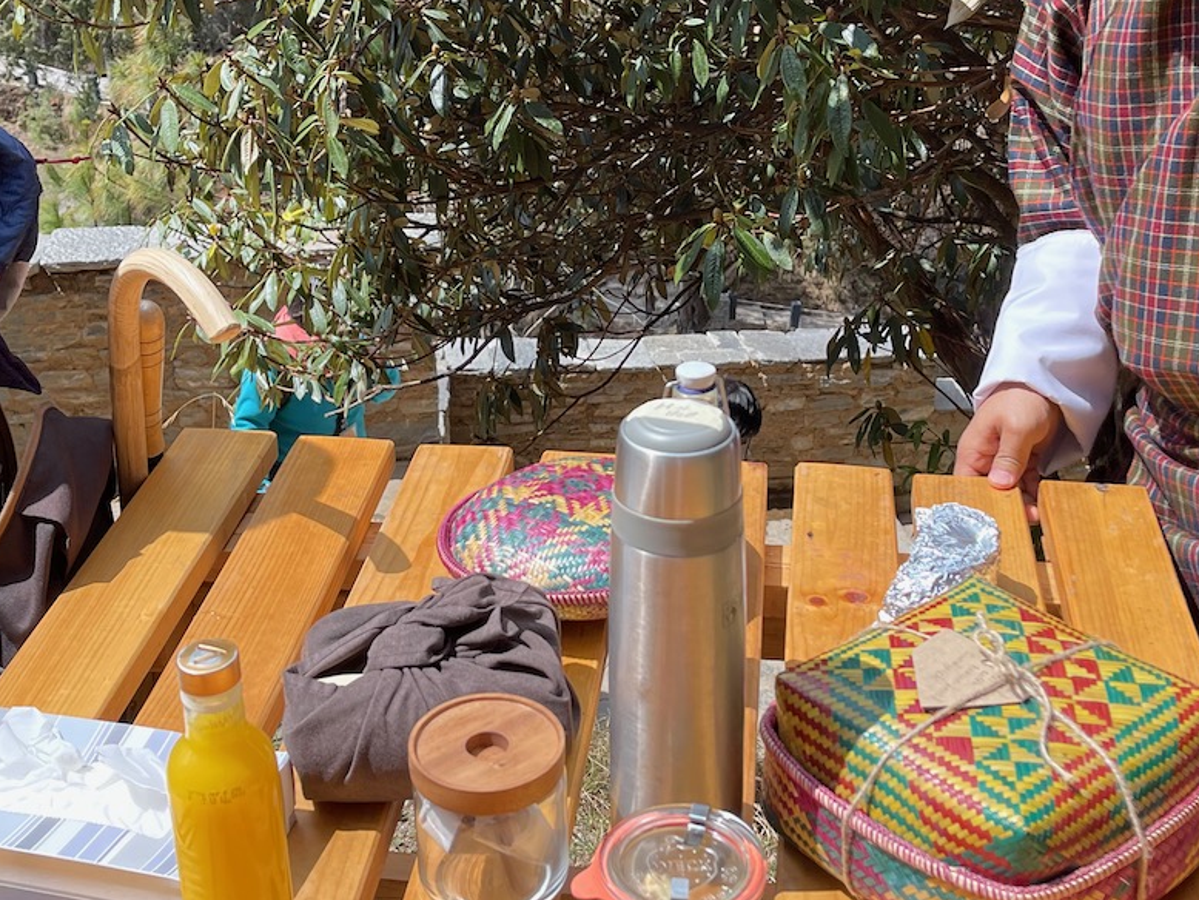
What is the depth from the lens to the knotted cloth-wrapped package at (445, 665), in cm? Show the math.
Opposite edges: (283, 728), (560, 650)
Actual span across the view ≈ 26.5 cm
Apparent span = √((560 − 283)² + (728 − 650)²) = 288 px
Focal length ≈ 1550 px
Distance from the camera = focal length × actual span / apparent span = 1550 × 26.5 / 288 = 142.6 cm
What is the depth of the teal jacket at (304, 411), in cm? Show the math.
Opposite edges: (237, 393), (396, 389)
Actual span across the view ≈ 35.8 cm
Apparent span = √((396 − 237)² + (393 − 389)²) = 159 px
Distance from the camera = focal length × actual span / apparent span = 1550 × 35.8 / 159 = 349.0 cm
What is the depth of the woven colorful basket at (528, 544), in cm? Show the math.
Opposite edges: (438, 537), (609, 537)
Actual span across the view ≈ 19.1 cm
Apparent span = 609 − 438 = 171 px
Distance from the camera = focal length × actual span / apparent span = 1550 × 19.1 / 171 = 173.1 cm
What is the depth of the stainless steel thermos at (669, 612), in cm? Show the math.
Opposite edges: (677, 398), (677, 804)
Actual span across the view ≈ 32.1 cm
Apparent span = 804 − 398 = 406 px
Distance from the camera = focal length × actual span / apparent span = 1550 × 32.1 / 406 = 122.5 cm
